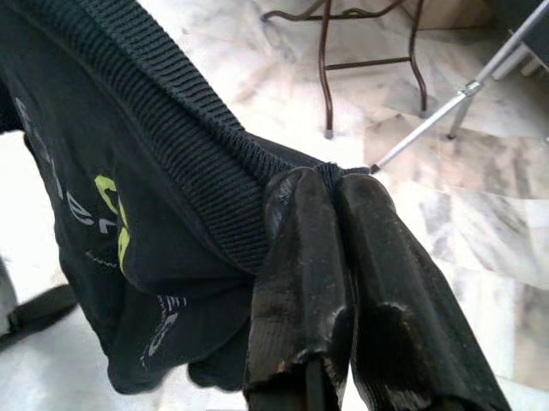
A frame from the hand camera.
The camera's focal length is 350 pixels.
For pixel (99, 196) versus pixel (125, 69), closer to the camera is pixel (125, 69).
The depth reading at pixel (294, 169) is 87mm.
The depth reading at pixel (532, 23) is 813mm.
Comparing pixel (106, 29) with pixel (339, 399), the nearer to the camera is pixel (339, 399).
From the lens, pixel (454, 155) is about 1239mm away.
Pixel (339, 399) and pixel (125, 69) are 92mm apart.
